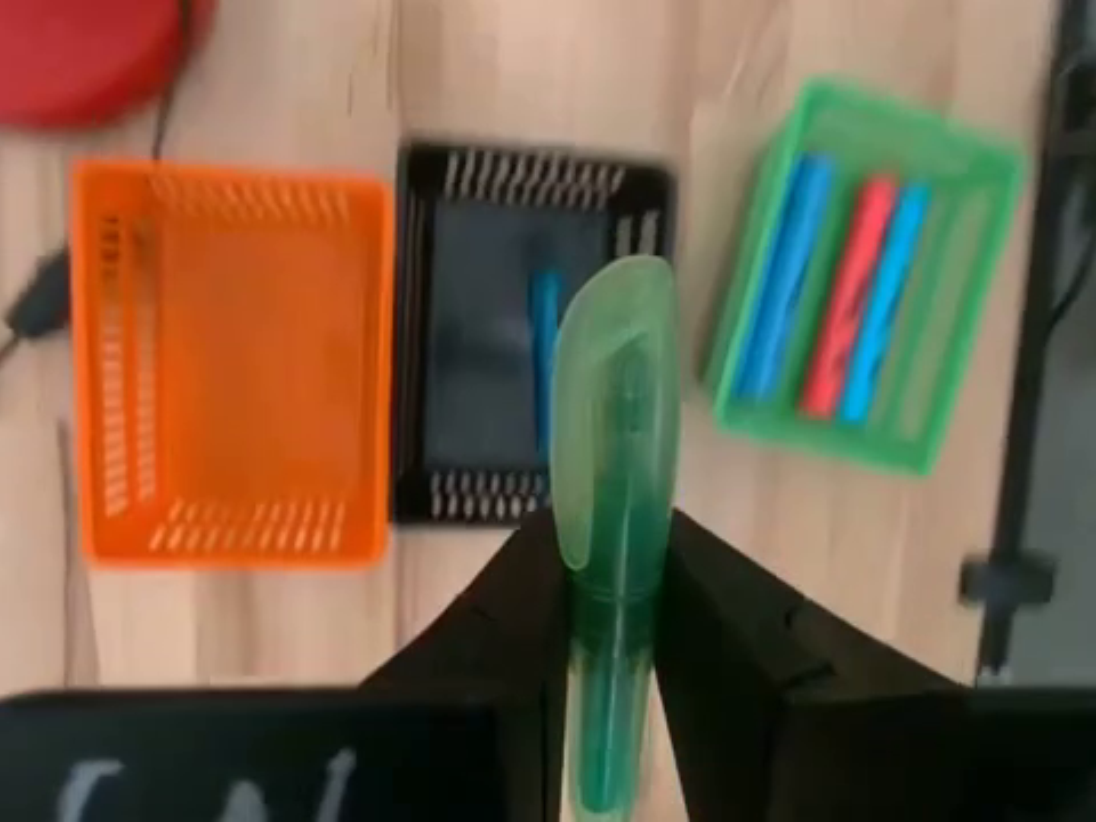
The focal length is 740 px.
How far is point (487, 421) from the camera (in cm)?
35.6
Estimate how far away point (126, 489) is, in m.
0.30
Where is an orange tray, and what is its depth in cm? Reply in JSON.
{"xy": [231, 368], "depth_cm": 33.0}
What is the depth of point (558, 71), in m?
0.34
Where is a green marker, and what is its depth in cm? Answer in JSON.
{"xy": [613, 460], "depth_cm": 8.4}
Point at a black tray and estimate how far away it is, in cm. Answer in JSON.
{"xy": [528, 332], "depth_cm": 35.2}
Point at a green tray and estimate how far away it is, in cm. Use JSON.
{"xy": [939, 327], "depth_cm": 35.2}
